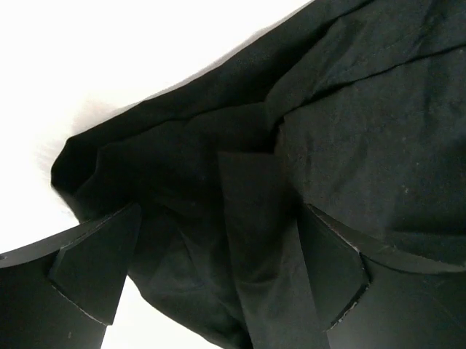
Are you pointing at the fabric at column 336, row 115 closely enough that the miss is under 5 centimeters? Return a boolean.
false
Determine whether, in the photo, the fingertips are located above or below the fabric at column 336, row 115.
below
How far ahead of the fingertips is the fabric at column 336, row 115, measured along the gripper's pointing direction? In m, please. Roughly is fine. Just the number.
0.03
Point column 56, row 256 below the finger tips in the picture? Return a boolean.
true
